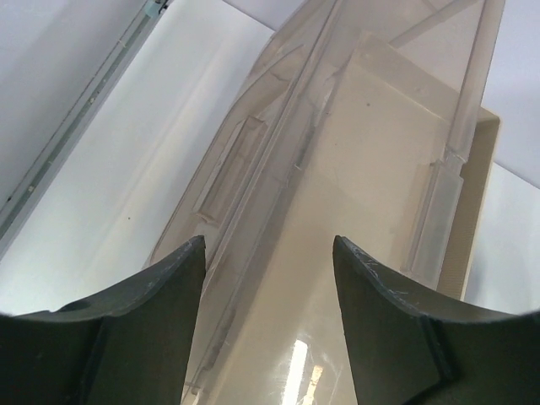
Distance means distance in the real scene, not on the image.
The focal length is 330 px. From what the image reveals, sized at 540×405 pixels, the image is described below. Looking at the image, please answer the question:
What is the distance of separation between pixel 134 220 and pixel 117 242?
0.112 feet

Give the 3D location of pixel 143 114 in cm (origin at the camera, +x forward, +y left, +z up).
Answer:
(46.0, 18.1, 12.8)

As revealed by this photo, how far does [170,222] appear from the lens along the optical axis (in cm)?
44.0

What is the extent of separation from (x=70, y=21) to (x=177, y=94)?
0.148m

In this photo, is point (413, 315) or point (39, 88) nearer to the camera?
point (413, 315)

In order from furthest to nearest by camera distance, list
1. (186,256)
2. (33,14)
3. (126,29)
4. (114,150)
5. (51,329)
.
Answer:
(126,29)
(114,150)
(33,14)
(186,256)
(51,329)

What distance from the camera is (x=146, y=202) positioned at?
437 millimetres

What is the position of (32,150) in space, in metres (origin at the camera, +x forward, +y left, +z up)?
(0.440, 0.325, 0.074)

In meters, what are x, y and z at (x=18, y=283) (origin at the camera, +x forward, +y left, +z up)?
(0.378, 0.295, -0.090)

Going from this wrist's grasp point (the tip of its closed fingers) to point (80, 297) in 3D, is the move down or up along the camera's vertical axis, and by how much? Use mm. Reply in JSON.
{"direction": "down", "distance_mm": 93}

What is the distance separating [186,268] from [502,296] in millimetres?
646

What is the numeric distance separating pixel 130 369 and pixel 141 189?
39.8 cm

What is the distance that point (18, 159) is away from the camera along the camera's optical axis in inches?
16.69

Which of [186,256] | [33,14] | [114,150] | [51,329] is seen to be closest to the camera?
[51,329]

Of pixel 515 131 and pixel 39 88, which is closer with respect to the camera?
pixel 39 88

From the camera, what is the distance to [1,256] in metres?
0.379

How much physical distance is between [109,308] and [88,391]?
0.056 feet

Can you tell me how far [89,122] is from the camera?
439 mm

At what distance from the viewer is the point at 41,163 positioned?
456mm

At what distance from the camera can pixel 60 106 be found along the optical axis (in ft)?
1.493

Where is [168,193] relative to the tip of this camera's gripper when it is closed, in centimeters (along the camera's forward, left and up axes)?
(29.8, 14.0, 3.3)

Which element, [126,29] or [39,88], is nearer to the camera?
[39,88]

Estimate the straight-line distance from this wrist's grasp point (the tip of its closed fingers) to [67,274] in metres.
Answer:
0.353

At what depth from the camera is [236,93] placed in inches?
19.93

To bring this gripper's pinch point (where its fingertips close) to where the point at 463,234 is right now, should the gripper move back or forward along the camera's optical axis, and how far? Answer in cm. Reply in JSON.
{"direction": "forward", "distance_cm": 17.1}

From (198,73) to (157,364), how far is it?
480mm

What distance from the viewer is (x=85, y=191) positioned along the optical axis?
0.419 metres
